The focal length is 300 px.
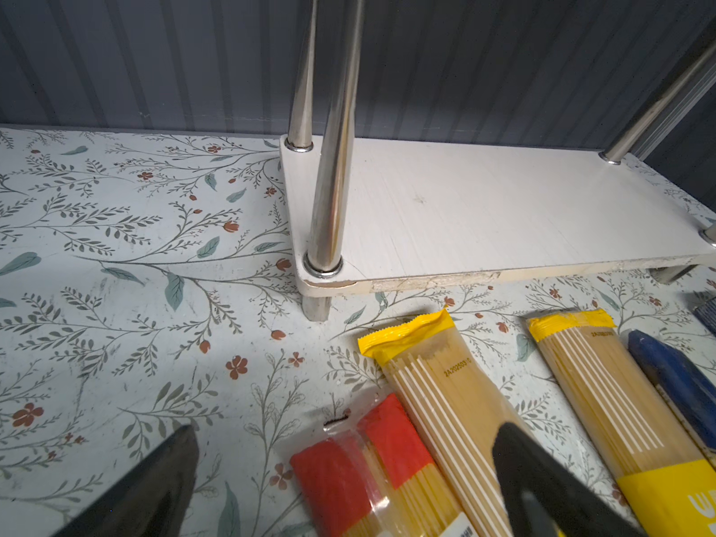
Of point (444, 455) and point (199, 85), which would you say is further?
point (199, 85)

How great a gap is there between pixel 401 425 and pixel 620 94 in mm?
760

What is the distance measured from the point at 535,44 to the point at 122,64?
0.607 meters

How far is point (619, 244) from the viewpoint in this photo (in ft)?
1.057

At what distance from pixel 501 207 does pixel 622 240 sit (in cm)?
13.1

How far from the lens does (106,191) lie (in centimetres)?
31.5

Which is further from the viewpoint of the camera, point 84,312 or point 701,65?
point 701,65

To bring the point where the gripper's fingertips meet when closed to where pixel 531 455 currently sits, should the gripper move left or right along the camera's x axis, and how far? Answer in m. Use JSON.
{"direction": "right", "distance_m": 0.050}

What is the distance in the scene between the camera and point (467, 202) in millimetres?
318

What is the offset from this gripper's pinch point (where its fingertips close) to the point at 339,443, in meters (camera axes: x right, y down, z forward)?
(-0.007, 0.051, 0.094)

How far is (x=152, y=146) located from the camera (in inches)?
14.93

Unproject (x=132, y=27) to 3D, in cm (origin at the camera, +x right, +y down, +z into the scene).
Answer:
(-27.3, -27.2, 35.2)

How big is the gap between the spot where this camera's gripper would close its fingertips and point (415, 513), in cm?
11.8

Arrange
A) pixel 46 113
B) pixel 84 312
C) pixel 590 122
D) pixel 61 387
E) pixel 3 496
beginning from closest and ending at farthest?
pixel 3 496 → pixel 61 387 → pixel 84 312 → pixel 46 113 → pixel 590 122

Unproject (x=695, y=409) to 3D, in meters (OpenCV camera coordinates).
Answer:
(0.268, 0.105, 0.251)

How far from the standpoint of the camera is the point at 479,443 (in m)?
0.205

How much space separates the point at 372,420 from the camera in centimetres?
20.3

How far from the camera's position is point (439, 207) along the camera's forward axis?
0.303 metres

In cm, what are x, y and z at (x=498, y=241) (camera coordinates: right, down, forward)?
(13.0, -2.3, 28.6)

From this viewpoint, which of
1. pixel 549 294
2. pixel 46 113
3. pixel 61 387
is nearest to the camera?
pixel 61 387

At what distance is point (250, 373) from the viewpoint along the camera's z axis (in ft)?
0.757

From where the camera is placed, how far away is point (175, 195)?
0.333 metres

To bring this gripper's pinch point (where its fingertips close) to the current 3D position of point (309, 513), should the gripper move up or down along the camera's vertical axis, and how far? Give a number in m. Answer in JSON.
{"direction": "down", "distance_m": 0.091}

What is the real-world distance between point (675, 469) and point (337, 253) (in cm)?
27.8

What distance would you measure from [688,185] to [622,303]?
0.514m

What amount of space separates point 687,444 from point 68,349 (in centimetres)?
46.8

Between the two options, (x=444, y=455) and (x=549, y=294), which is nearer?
(x=444, y=455)
